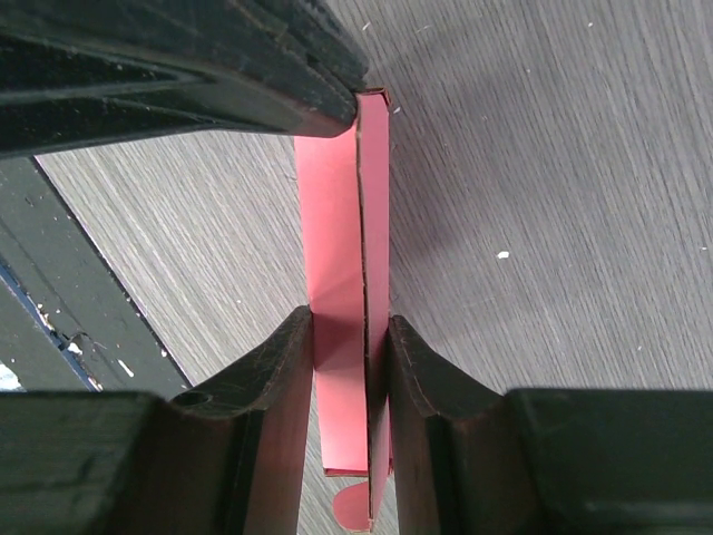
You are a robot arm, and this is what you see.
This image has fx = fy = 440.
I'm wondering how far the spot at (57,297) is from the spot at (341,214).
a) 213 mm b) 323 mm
a) 213 mm

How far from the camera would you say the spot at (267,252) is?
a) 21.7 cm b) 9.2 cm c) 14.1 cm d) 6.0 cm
a) 21.7 cm

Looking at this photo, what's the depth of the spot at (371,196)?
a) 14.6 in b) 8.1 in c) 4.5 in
c) 4.5 in

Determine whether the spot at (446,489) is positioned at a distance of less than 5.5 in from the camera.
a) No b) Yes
b) Yes

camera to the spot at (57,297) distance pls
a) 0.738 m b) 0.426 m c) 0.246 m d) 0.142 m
c) 0.246 m

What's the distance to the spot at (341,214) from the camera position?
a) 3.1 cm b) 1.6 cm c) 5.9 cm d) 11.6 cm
d) 11.6 cm

